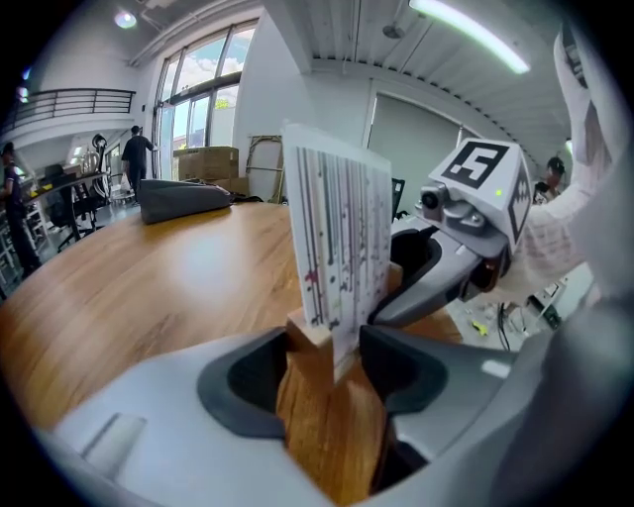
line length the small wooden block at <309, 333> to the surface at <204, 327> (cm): 13
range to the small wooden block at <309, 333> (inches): 3
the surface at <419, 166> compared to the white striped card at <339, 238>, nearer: white striped card at <339, 238>
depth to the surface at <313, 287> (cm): 8
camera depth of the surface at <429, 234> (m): 0.13
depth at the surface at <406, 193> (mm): 2385
